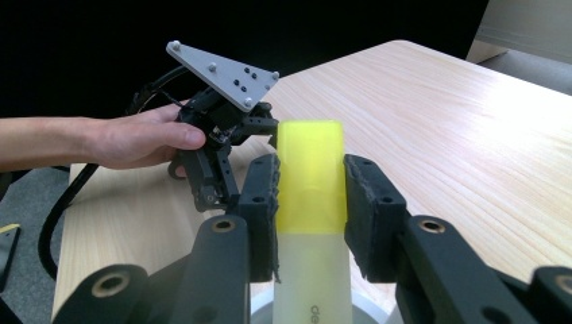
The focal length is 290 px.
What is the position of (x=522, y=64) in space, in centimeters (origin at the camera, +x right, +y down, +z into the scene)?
(140.3, -57.6, 172.0)

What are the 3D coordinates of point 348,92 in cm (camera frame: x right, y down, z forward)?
(9.6, -10.5, 44.7)

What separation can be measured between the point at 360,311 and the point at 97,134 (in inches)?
10.13

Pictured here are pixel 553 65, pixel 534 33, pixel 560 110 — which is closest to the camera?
pixel 560 110

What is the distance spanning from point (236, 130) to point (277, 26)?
659 mm

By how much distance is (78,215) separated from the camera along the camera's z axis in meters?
0.317

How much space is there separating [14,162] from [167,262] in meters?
0.175

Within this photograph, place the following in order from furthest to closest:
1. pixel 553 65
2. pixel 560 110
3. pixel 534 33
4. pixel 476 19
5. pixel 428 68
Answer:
pixel 553 65 → pixel 534 33 → pixel 476 19 → pixel 428 68 → pixel 560 110

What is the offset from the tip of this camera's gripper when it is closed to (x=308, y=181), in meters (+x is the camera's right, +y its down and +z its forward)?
(-0.001, 0.000, -0.017)

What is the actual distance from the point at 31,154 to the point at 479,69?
58.2 centimetres

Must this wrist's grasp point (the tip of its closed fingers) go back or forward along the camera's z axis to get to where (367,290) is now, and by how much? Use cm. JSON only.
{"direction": "forward", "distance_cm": 10.6}

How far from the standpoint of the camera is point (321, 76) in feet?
1.639

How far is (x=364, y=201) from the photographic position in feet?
0.255

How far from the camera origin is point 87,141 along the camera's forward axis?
0.863ft

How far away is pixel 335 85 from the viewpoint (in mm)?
467

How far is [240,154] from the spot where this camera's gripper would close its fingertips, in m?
0.260

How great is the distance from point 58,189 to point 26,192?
6.72 inches

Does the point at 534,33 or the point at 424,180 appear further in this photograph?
the point at 534,33

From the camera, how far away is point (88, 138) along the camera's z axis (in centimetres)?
26.3

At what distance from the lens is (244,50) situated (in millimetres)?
849

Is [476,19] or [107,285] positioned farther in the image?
[476,19]

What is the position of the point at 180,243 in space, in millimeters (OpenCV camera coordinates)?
(-98, 76, 272)

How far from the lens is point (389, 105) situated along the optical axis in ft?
1.331

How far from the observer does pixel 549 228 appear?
0.238 m

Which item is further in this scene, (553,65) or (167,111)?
(553,65)

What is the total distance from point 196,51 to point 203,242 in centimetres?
18.5

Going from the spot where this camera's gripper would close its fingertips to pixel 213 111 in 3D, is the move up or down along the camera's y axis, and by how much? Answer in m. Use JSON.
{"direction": "up", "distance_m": 0.047}
